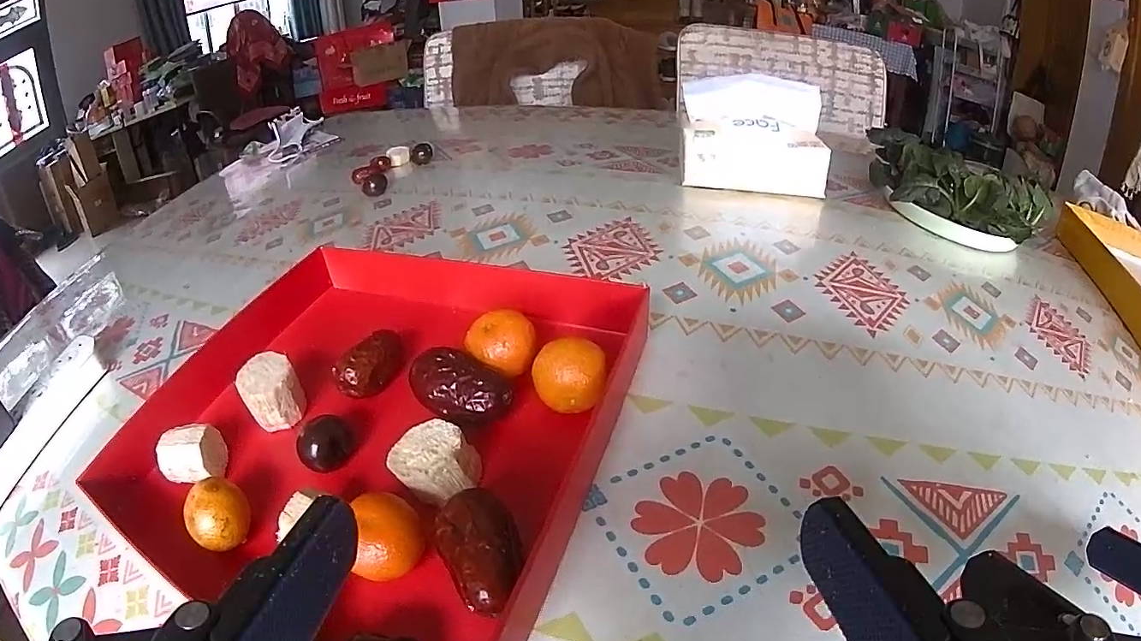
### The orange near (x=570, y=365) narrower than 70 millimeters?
Yep

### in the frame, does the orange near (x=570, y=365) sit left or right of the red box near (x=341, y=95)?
Right

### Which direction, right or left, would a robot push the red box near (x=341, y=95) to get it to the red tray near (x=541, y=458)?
Right

